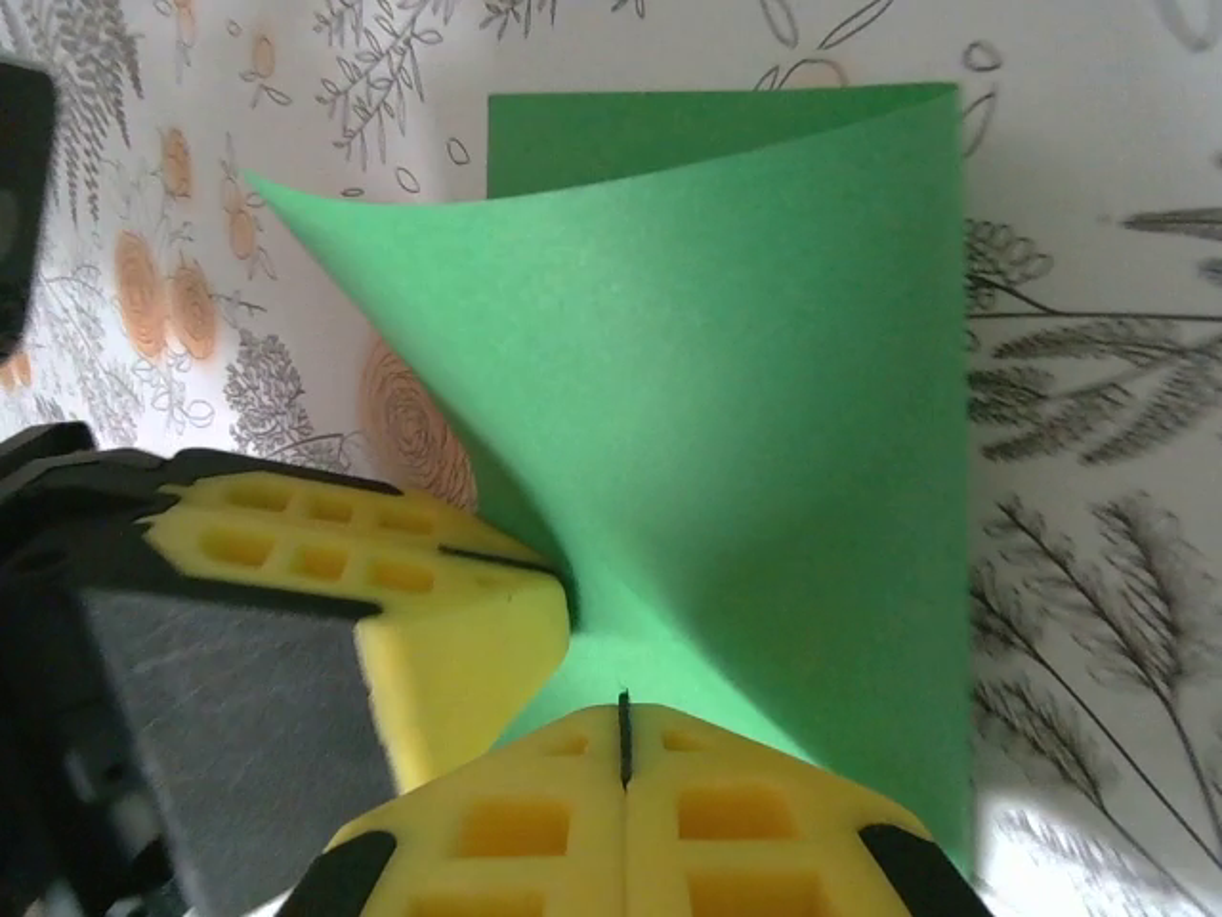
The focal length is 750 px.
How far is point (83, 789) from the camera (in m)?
0.10
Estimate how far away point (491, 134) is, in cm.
12.1
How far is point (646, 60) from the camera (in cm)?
10.0
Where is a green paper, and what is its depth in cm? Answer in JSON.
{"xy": [690, 339], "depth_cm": 9.3}
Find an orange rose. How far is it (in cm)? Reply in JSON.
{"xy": [138, 281], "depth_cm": 23.6}
